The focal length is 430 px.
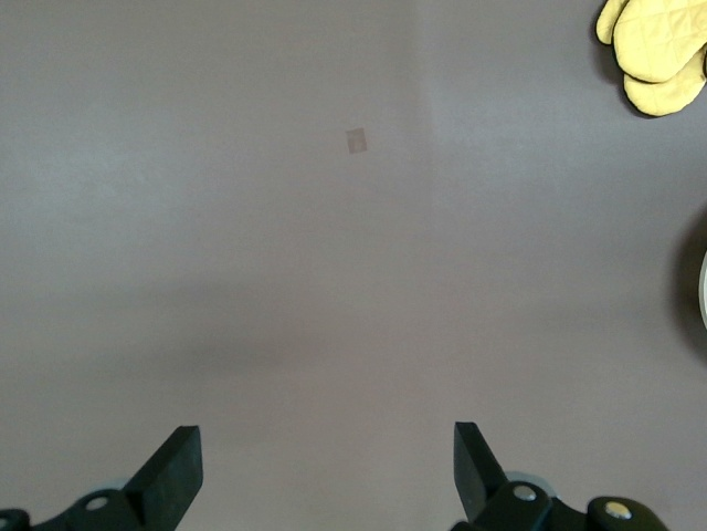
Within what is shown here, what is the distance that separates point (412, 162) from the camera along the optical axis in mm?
564

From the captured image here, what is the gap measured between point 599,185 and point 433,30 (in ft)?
0.975

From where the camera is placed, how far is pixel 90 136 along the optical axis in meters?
0.563

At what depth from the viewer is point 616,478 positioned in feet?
2.067

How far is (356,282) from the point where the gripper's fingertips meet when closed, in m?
0.425

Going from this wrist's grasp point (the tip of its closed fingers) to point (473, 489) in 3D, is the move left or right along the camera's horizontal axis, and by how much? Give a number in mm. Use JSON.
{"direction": "right", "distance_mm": 44}

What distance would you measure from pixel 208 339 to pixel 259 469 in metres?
0.211

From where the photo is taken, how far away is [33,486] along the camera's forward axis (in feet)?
2.095

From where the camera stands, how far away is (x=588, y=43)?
1.778 feet

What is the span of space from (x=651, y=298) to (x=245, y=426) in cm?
60.2

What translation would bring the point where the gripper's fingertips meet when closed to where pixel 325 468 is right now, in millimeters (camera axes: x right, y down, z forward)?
(-36, 230, 466)

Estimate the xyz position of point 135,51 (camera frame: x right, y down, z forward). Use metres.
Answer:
(-0.286, -0.282, 0.547)

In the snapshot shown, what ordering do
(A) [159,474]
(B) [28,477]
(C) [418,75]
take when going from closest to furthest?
1. (A) [159,474]
2. (C) [418,75]
3. (B) [28,477]

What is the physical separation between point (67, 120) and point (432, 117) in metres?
0.480

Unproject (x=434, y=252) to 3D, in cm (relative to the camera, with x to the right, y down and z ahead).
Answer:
(10.5, -2.4, 58.1)

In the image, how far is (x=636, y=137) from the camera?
55.7cm

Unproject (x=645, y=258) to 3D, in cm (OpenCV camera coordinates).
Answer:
(39.5, -1.6, 58.1)

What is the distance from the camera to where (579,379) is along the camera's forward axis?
0.608m

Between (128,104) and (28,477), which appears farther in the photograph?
(28,477)

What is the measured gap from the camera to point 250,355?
1.984ft

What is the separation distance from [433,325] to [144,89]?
1.631 ft

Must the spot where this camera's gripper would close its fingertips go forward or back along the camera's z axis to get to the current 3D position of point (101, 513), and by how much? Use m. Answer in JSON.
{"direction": "back", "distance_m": 0.065}

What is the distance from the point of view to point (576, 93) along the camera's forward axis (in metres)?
0.551

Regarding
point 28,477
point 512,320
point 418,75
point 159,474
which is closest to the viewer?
point 159,474

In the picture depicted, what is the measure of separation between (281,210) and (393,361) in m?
0.260

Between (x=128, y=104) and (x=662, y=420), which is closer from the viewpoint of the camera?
(x=128, y=104)
